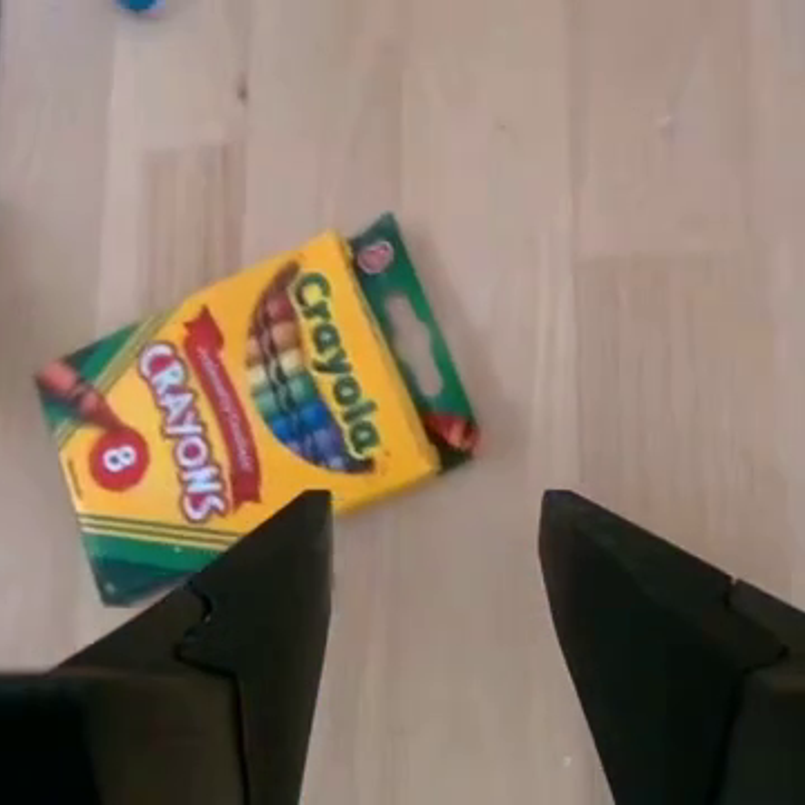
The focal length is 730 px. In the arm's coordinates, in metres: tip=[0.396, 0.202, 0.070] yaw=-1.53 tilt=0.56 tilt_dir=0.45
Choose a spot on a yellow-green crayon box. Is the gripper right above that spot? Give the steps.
Yellow-green crayon box: at (242, 401)
Where the gripper would land: (492, 516)
Error right in the picture ~ -0.065 m
Error up in the picture ~ 0.030 m
Picture right, in the arm's axes = (cos(yaw), sin(yaw)) = (cos(-1.53), sin(-1.53)) = (0.041, -0.999)
Picture up, in the arm's axes = (-sin(yaw), cos(yaw)) = (0.999, 0.041)
Move = error right * picture right + error up * picture up = -0.065 * (0.041, -0.999) + 0.030 * (0.999, 0.041) = (0.027, 0.066) m
Goal = tip + move = (0.396, 0.202) + (0.027, 0.066) = (0.423, 0.268) m
Distance to move = sqrt(0.027**2 + 0.066**2) = 0.071 m
Lined up (within 0.02 m)? 0.071 >= 0.02, so no
